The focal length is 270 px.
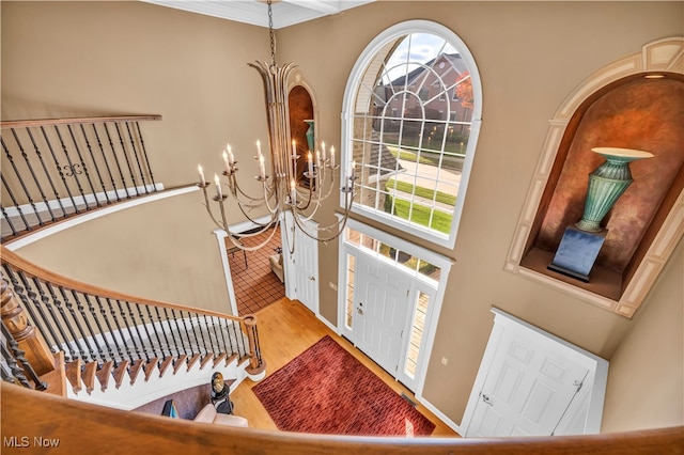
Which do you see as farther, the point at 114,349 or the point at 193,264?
the point at 193,264

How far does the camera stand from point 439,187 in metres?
3.13

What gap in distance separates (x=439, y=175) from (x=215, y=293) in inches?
165

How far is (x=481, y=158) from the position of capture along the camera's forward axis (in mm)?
2584

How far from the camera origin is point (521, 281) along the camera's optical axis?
2.63m

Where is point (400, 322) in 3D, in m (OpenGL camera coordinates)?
(0.84, -1.37, -3.93)

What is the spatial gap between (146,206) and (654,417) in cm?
490

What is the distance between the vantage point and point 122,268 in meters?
3.61

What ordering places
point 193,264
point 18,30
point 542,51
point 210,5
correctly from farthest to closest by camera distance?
1. point 193,264
2. point 210,5
3. point 18,30
4. point 542,51

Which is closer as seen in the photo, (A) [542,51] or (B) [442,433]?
(A) [542,51]

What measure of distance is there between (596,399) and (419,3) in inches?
143

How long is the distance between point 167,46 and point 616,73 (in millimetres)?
4514

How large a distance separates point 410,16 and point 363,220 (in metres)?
2.34

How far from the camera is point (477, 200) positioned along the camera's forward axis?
108 inches

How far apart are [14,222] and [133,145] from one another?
1.39 m

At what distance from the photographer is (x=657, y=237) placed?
1939 millimetres

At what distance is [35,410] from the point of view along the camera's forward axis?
1.05ft

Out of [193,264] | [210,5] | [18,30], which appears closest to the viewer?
[18,30]

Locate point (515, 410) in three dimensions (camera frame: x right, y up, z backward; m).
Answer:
(1.92, -2.03, -3.01)

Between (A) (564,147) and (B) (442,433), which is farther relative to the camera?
(B) (442,433)

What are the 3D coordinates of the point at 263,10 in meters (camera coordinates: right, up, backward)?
(-1.10, 3.04, -3.79)

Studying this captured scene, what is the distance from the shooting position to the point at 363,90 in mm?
3439

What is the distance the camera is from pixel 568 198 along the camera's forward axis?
2529 mm
